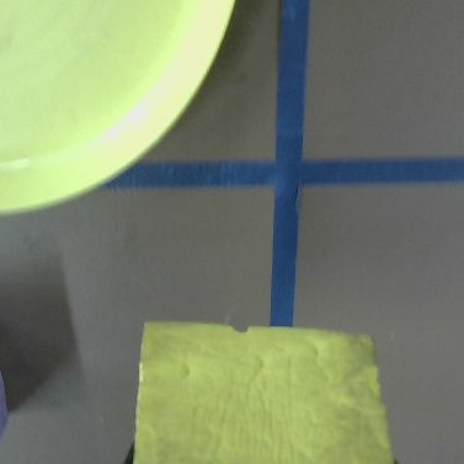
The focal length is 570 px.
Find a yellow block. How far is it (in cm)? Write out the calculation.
Pixel: (264, 448)
Edge pixels: (136, 436), (388, 436)
Apparent size = 388 - 136 = 252 px
True size ~ 5.8 cm
Depth = focal length * true size / apparent size = 570 * 5.8 / 252 = 13.1 cm
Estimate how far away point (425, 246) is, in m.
0.23
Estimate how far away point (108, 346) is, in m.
0.26
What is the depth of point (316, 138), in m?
0.21
